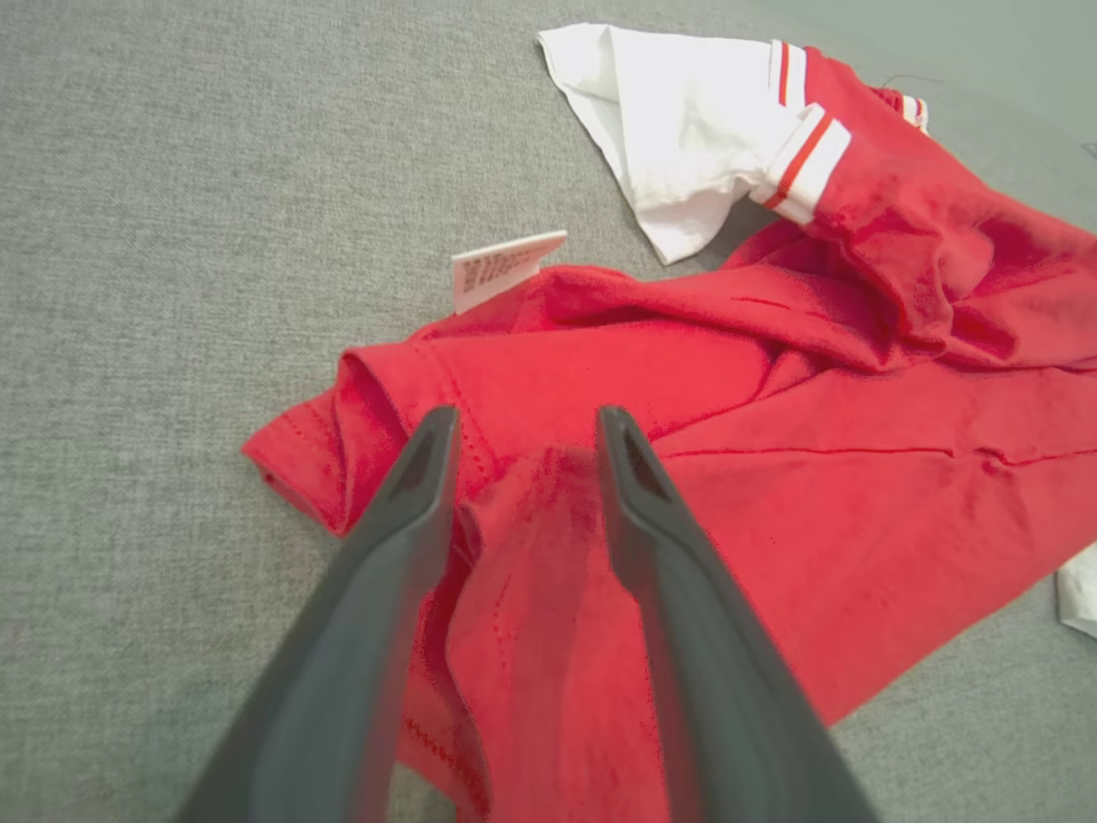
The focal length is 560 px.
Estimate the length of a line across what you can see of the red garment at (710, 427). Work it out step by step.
Real size ≈ 13.7 cm
Edges: (607, 270), (880, 687)
Size in pixels = √((880 - 607)² + (687 - 270)²) = 498 px
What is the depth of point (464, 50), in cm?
20.7
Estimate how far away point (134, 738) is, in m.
0.106
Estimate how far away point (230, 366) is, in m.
0.135
